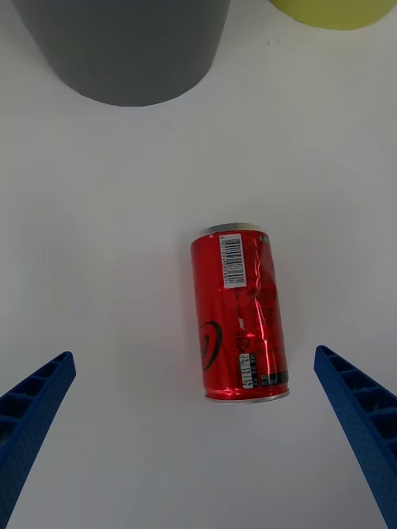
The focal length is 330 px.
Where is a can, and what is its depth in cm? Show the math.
Position in the image: (241, 312)
Opposite edges: (228, 224), (248, 401)
Size in the image = √((248 - 228)² + (401 - 224)²) = 178 px
Physical size ≈ 10.3 cm
Depth = focal length × physical size / size in the image = 330 × 10.3 / 178 = 19.1 cm
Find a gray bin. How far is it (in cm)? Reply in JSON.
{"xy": [123, 46], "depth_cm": 21.3}
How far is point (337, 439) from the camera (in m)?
0.219
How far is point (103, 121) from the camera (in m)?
0.268
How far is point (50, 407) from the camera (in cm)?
11.7
